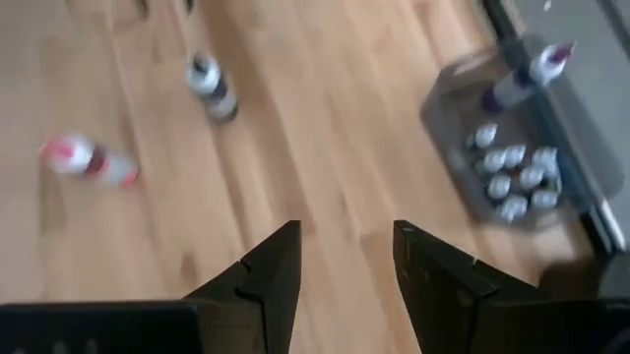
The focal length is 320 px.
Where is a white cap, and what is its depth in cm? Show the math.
Position in the image: (66, 151)
Edge pixels: (67, 136), (67, 172)
Apparent span = 172 − 136 = 36 px
True span ≈ 3.3 cm
Depth = focal length × true span ÷ apparent span = 320 × 3.3 ÷ 36 = 29.3 cm
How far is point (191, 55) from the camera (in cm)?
40.8
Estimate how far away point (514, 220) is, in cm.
39.2
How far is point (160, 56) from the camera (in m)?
0.406
